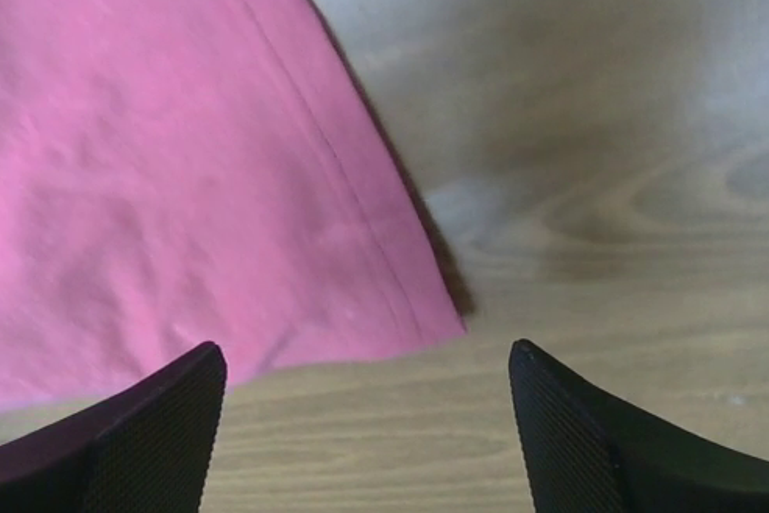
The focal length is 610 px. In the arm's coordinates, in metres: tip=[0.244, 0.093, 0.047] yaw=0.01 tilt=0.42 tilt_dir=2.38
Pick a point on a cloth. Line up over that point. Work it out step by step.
Cloth: at (139, 167)
Where the gripper would land: (403, 277)
Gap right in the picture ≈ -0.082 m
Gap up in the picture ≈ 0.025 m
Picture right, in the arm's axes = (cos(yaw), sin(yaw)) = (cos(0.01), sin(0.01)) = (1.000, 0.010)
Picture up, in the arm's axes = (-sin(yaw), cos(yaw)) = (-0.010, 1.000)
Move = gap right × picture right + gap up × picture up = -0.082 × (1.000, 0.010) + 0.025 × (-0.010, 1.000) = (-0.082, 0.024) m
New position = tip + move = (0.244, 0.093) + (-0.082, 0.024) = (0.162, 0.117) m
Length of the move = √((-0.082)² + 0.024²) = 0.085 m
Lined up already (within 0.02 m)? 0.085 ≥ 0.02, so no
